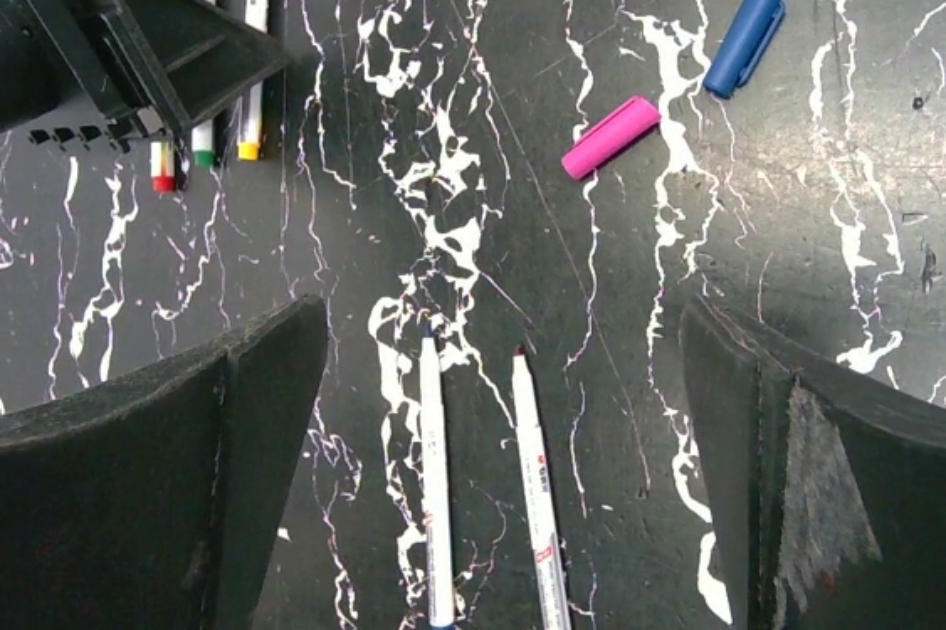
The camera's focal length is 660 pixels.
Hand placement for shoving the magenta cap located at (635, 116) toward the gripper: right or left side of it, from the camera's view? -> Right.
If the blue cap located at (760, 15) and the white pen located at (528, 427) traded places in a tray, with the white pen located at (528, 427) moving to where the blue cap located at (760, 15) is, which way in the image would the white pen located at (528, 427) move, right or left? -> Right.
Seen from the camera, in which direction would pushing the blue cap located at (760, 15) sideways never bring it nearer to the white pen located at (528, 427): right or left? -> Right.
If this photo were flipped horizontally, would the magenta cap located at (635, 116) appear on the right or left side of the gripper? -> Left.
